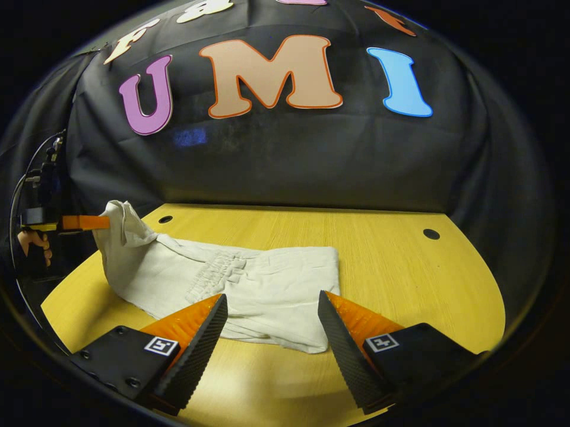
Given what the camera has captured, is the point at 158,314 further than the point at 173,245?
No

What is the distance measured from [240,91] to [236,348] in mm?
621

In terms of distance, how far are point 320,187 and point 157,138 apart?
1.841 ft

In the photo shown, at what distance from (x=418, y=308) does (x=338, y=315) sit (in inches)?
10.28

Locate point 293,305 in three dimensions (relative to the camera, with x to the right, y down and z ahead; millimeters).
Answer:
(14, 154, 252)

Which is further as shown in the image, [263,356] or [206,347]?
[263,356]

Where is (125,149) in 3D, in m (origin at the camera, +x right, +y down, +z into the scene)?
(-0.598, -0.285, 0.492)

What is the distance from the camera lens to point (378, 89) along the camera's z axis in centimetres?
35.8

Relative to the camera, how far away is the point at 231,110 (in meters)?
0.429

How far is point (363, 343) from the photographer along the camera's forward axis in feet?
0.233

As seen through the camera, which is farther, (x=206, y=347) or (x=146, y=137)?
(x=146, y=137)

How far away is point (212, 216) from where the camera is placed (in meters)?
0.600

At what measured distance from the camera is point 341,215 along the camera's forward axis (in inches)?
22.34

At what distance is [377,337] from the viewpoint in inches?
2.69

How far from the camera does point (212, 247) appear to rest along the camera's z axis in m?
0.398

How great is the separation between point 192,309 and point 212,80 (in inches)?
22.58

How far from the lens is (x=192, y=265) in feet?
1.137
